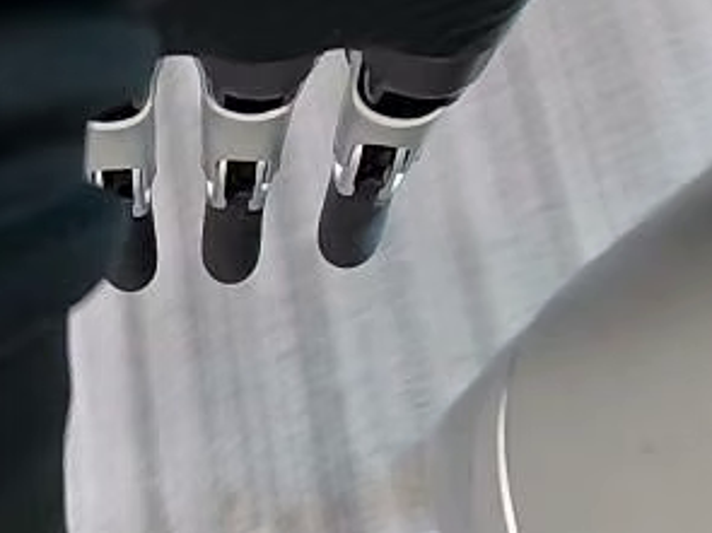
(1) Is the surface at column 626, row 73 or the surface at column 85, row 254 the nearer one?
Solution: The surface at column 85, row 254
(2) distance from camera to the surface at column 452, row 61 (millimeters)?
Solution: 110 mm
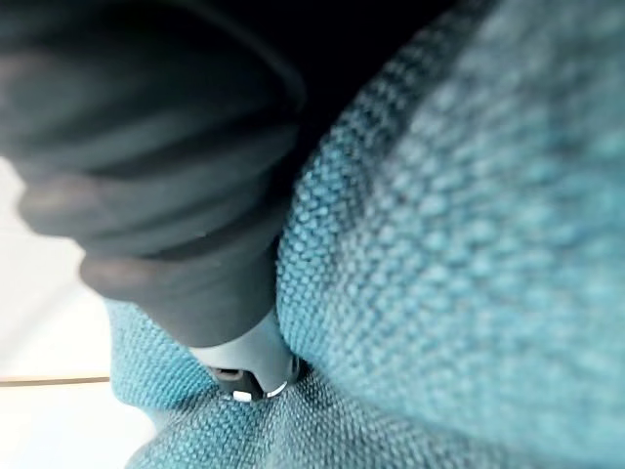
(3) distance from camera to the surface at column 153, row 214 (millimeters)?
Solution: 49 mm
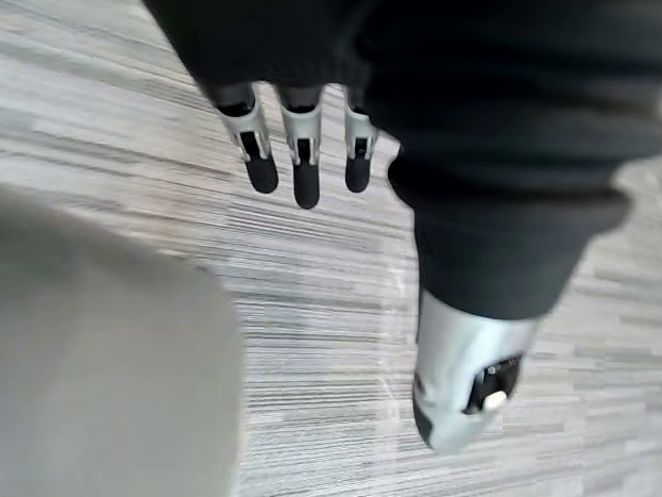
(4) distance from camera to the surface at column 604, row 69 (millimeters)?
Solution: 44 mm
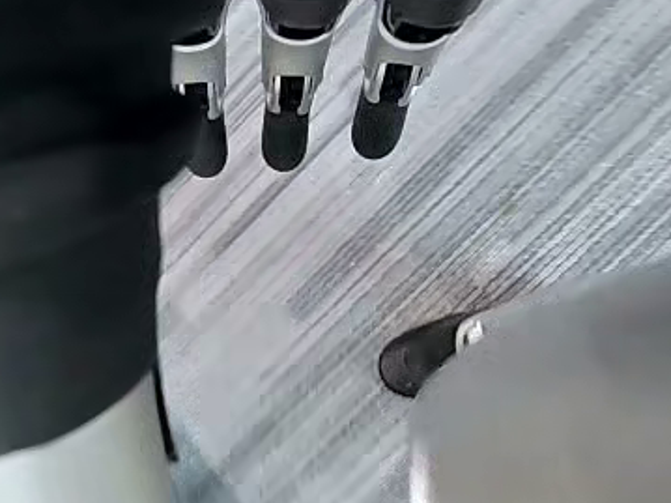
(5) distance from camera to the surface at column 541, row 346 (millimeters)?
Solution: 144 mm
